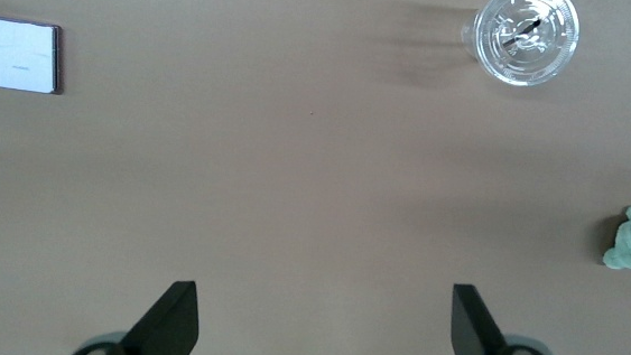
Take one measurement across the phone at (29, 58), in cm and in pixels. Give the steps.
True size ~ 8.7 cm
Edges: (29, 21), (29, 91)
Apparent size = 91 - 21 = 70 px
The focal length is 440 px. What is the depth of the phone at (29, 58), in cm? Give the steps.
Distance = focal length * true size / apparent size = 440 * 8.7 / 70 = 54.7 cm
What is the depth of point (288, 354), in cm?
66.1
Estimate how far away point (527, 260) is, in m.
0.625
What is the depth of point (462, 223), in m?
0.612
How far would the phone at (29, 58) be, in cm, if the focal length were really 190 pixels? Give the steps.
Distance = focal length * true size / apparent size = 190 * 8.7 / 70 = 23.6 cm
